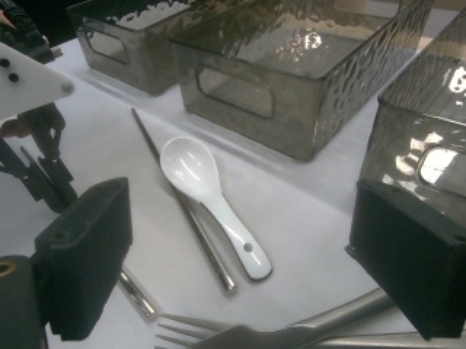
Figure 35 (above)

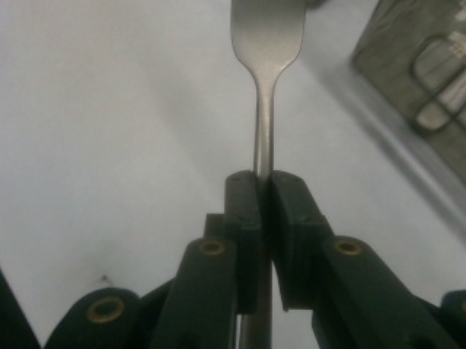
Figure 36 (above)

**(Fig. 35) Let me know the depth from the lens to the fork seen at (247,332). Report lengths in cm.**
Its depth is about 17.0 centimeters.

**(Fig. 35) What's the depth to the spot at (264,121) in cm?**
Roughly 26.6 centimeters from the viewpoint.

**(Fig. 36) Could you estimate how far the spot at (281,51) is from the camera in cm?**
I'd estimate 8.7 centimeters.

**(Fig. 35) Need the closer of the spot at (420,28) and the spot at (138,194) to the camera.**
Pretty sure it's the spot at (138,194).

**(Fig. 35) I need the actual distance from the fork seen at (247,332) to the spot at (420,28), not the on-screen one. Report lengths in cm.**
Close to 36.7 centimeters.

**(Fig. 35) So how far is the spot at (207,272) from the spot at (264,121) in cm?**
That's roughly 13.2 centimeters.

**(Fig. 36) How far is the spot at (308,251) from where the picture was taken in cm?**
6.9 centimeters from the camera.

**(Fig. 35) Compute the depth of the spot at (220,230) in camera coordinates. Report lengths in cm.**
I'd estimate 22.5 centimeters.

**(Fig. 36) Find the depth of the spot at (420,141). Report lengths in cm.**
Depth: 18.6 centimeters.

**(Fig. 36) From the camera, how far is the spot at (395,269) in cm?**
Roughly 17.1 centimeters from the viewpoint.

